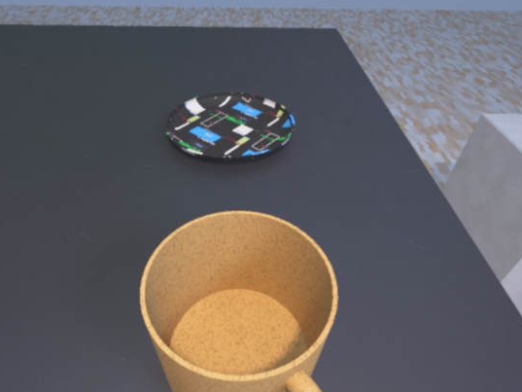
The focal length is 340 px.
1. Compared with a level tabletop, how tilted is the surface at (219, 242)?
89 deg
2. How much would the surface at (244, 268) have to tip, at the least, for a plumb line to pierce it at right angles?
89 deg
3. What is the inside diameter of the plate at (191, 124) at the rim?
0.14 meters
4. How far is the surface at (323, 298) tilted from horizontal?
89 deg
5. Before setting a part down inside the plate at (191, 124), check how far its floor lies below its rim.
0.01 meters
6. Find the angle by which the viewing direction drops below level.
41 deg
